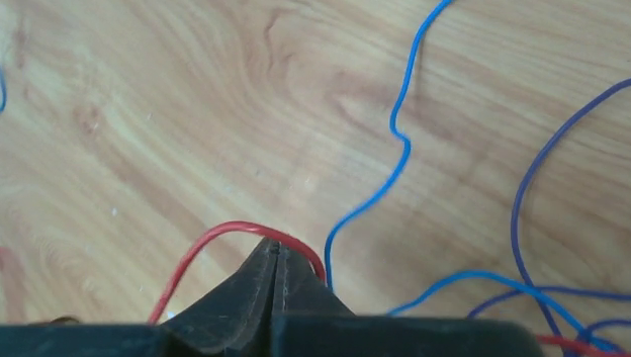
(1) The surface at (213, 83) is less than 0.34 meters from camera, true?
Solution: yep
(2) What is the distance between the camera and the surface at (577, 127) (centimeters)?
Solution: approx. 13.3 centimeters
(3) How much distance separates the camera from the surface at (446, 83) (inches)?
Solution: approx. 5.9 inches
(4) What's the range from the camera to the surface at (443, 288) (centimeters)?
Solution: approx. 15.6 centimeters
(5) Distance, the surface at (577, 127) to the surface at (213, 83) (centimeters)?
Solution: approx. 14.6 centimeters
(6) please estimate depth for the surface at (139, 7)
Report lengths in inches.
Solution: approx. 8.8 inches
